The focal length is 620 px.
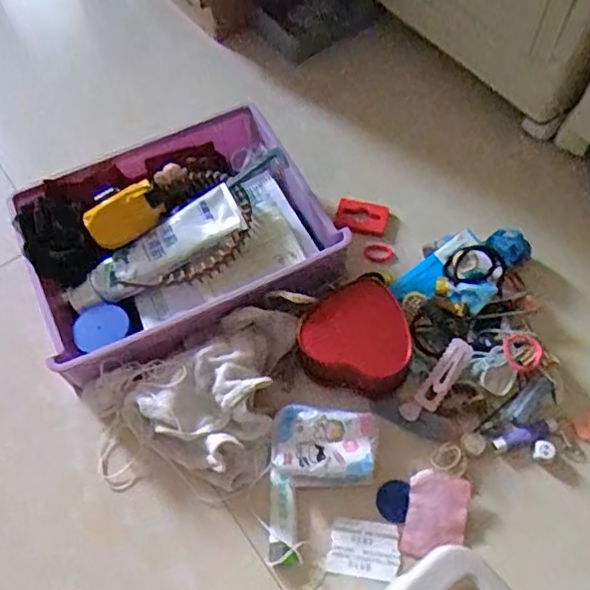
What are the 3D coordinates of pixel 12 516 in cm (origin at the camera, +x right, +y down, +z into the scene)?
(-22.7, 17.8, 50.0)

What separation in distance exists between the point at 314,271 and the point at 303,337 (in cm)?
8.9

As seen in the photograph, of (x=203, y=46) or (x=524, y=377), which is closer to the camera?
(x=524, y=377)

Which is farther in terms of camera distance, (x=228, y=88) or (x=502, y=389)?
(x=228, y=88)

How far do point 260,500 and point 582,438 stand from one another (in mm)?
264

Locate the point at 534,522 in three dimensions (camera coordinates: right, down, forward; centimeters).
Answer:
(18.2, 17.3, 47.3)

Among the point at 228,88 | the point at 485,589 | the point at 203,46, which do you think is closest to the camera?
the point at 485,589

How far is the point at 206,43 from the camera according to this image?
73.8 centimetres

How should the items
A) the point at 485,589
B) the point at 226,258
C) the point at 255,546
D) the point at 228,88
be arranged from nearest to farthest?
the point at 485,589 < the point at 255,546 < the point at 226,258 < the point at 228,88

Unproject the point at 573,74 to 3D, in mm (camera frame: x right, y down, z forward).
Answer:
(260, -206, 581)

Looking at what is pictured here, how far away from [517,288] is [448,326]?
73mm

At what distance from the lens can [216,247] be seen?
20.60 inches

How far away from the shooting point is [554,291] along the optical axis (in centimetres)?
55.1

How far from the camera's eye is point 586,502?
482 mm

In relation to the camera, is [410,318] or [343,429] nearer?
[343,429]

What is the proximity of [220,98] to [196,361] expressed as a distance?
0.542m

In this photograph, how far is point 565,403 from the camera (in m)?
0.510

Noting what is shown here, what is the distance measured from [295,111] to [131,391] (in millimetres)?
462

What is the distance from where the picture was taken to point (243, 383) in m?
0.478

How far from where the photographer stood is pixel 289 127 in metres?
0.811

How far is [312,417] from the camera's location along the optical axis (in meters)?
0.493

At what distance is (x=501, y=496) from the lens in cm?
48.2

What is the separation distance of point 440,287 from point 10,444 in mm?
393
